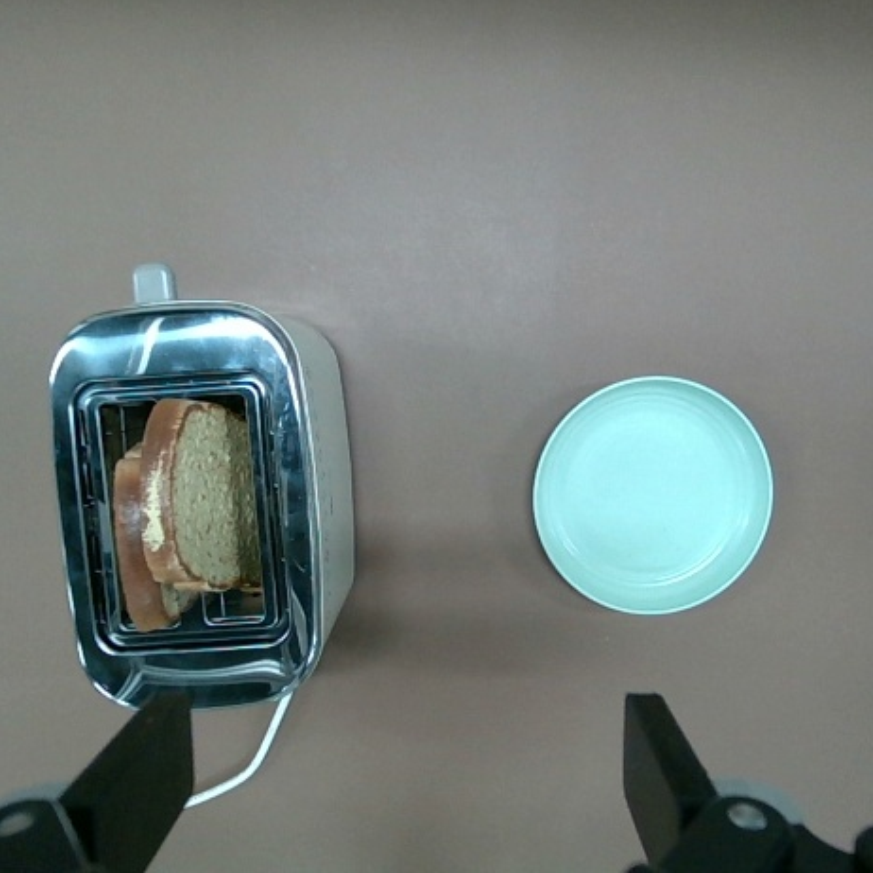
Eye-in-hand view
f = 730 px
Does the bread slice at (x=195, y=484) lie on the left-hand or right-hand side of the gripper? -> left
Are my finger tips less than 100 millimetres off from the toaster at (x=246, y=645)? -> no
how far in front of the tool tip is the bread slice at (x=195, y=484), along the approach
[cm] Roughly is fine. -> 24 centimetres
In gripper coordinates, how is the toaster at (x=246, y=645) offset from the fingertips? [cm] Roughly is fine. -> 12 centimetres left, 9 centimetres down and 27 centimetres forward
